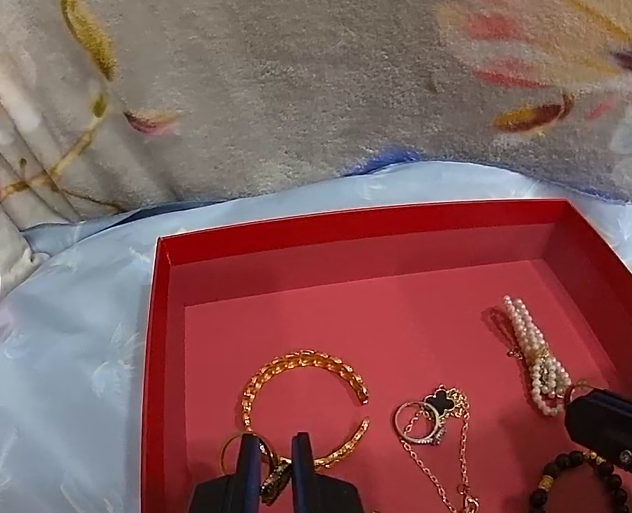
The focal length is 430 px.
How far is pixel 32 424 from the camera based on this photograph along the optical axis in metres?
0.168

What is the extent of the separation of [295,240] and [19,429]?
0.572ft

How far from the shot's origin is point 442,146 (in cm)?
28.4

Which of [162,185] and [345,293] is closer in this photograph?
[345,293]

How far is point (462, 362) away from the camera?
203mm

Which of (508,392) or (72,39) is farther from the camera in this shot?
(72,39)

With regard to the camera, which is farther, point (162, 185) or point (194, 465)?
point (162, 185)

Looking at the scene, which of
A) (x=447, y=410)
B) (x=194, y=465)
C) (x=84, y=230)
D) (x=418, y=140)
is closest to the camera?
(x=194, y=465)

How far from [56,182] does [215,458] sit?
0.932 ft

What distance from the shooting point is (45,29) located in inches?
8.97

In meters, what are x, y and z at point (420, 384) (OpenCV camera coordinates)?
(0.051, 0.059, 0.193)

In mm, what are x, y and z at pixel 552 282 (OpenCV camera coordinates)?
(153, 11, 248)

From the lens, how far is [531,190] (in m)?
0.265

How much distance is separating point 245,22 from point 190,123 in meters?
0.083

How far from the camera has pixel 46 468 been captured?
0.500 ft

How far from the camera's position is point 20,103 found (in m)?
0.273

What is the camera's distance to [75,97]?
268 mm

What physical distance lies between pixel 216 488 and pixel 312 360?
0.117 m

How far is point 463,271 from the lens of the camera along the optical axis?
25.2 cm

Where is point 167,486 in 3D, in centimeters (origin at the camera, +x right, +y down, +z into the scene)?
(-5.1, 7.9, 12.7)

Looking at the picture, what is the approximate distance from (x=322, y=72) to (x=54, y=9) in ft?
0.616

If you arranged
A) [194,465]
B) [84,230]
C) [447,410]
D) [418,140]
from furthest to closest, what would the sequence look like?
[84,230] → [418,140] → [447,410] → [194,465]
